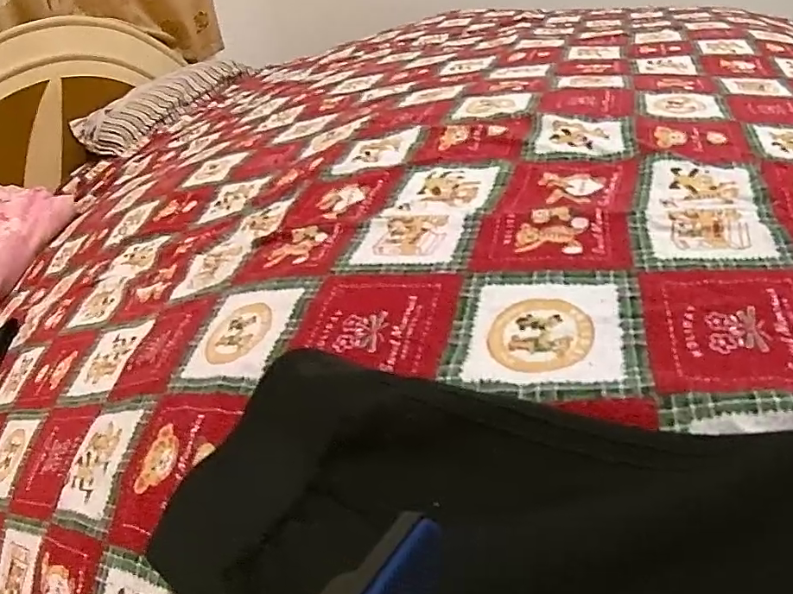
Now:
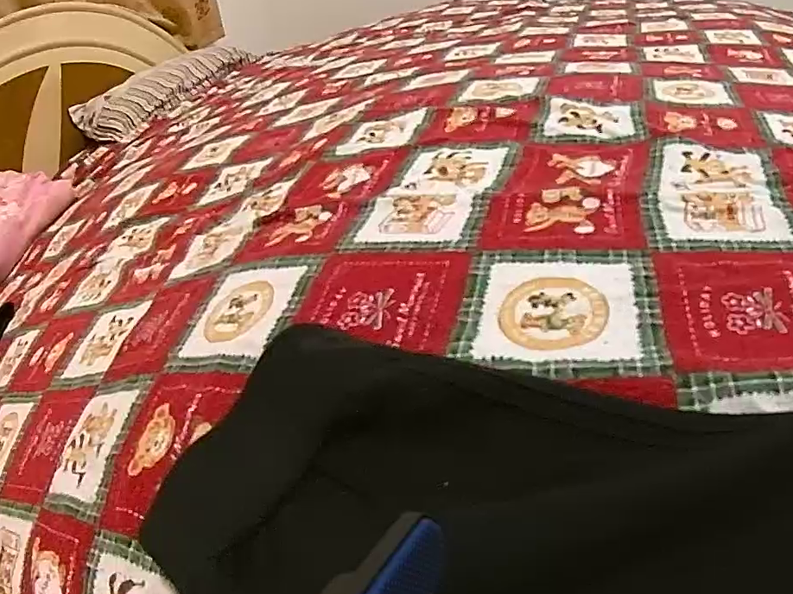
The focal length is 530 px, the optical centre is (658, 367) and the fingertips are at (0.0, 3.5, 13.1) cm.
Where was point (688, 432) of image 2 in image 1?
[671, 453]
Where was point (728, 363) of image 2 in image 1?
[709, 384]
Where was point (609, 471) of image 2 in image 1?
[590, 493]
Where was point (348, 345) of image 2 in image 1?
[343, 370]
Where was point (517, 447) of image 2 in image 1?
[503, 469]
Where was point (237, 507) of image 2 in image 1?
[241, 525]
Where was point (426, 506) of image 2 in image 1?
[424, 510]
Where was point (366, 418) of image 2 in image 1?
[363, 440]
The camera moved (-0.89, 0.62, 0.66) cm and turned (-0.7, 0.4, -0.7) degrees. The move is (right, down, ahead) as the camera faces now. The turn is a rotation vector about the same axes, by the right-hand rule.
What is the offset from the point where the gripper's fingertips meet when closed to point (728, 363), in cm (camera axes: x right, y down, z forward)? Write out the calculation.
In image 1: (709, 384)
Lens distortion: small
Corrected for the turn = (709, 384) rotated by (0.7, -0.4, 0.7) degrees = (705, 378)
Shift in x = 705 - 728 = -23 px
Pixels from centre = 705 - 658 = 47 px
Depth = (focal length * move right - pixels from centre * move ahead) / shift = (530 * (-0.89) - 47 * 0.66) / (-23) = (-471.7 - 31.02) / (-23) = -502.72 / (-23) = 21.9 cm
Right of the camera = (x - centre x) * depth / focal length = (728 - 658) * 21.9 / 530 = 2.9 cm
Down from the camera = (y - centre y) * depth / focal length = (363 - 367) * 21.9 / 530 = -0.2 cm
Offset = (right, down, depth) - fingertips = (2.9, -0.2, 21.9) - (0.0, 3.5, 13.1) = (2.9, -3.7, 8.8) cm
Between the fingers? no
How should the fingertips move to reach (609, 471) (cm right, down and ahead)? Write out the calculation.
In image 1: (590, 493)
Lens distortion: small
Corrected for the turn = (590, 493) rotated by (0.7, -0.4, 0.7) degrees = (585, 485)
Shift in x = 585 - 609 = -24 px
Pixels from centre = 585 - 658 = -73 px
Depth = (focal length * move right - pixels from centre * move ahead) / shift = (530 * (-0.89) - (-73) * 0.66) / (-24) = (-471.7 - (-48.18)) / (-24) = -423.52 / (-24) = 17.6 cm
Right of the camera = (x - centre x) * depth / focal length = (609 - 658) * 17.6 / 530 = -1.6 cm
Down from the camera = (y - centre y) * depth / focal length = (471 - 367) * 17.6 / 530 = 3.5 cm
Offset = (right, down, depth) - fingertips = (-1.6, 3.5, 17.6) - (0.0, 3.5, 13.1) = (-1.6, 0.0, 4.5) cm
Between the fingers? no
